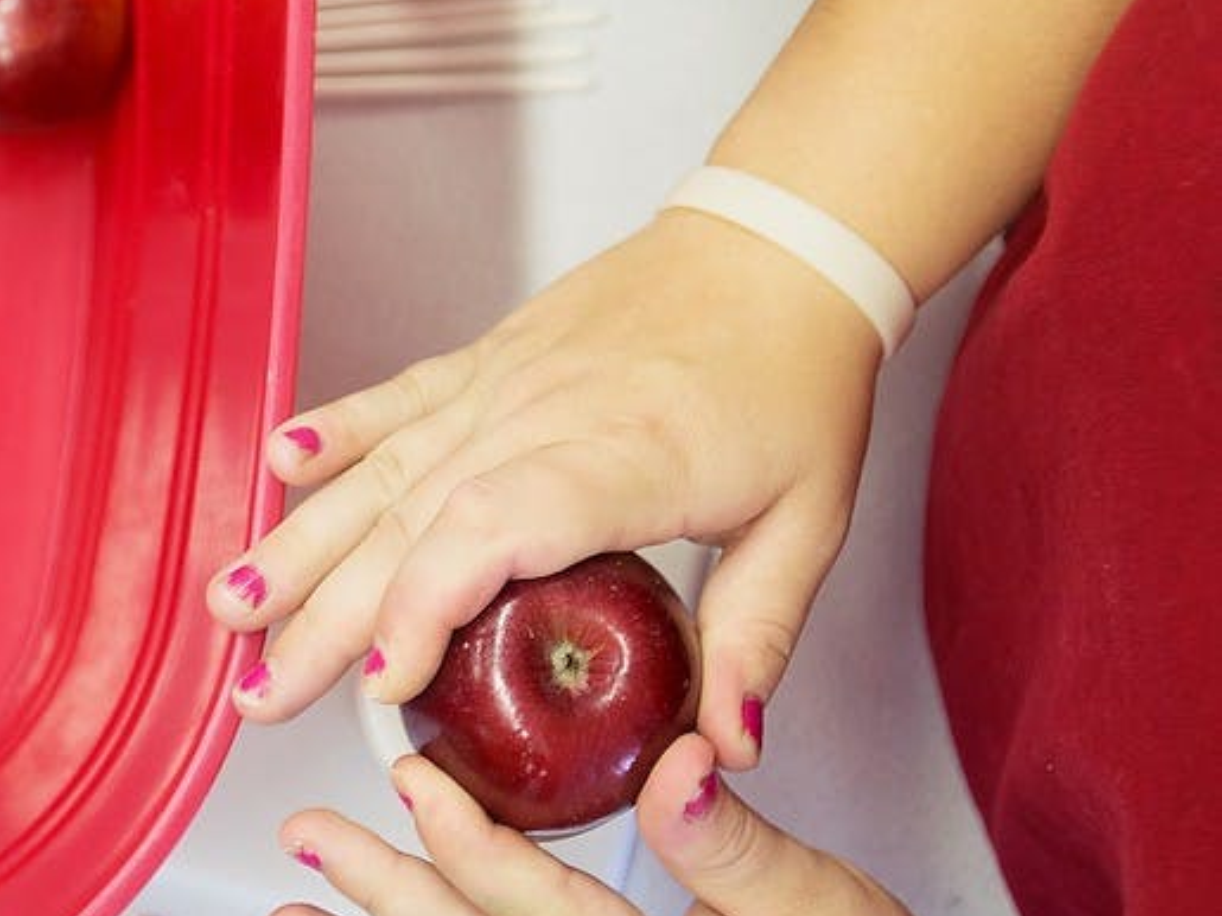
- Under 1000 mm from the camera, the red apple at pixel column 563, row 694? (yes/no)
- Yes.
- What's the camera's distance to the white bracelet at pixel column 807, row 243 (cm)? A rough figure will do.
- Roughly 66 cm from the viewpoint.
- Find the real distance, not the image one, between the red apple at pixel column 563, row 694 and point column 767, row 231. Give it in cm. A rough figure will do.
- It comes to 13 cm.
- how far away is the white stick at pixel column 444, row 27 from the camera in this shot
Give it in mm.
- The camera is 781 mm from the white stick at pixel column 444, row 27.
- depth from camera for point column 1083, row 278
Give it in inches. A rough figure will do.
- Point column 1083, row 278 sits about 25 in away.
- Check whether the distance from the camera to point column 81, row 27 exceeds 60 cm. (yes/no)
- Yes.
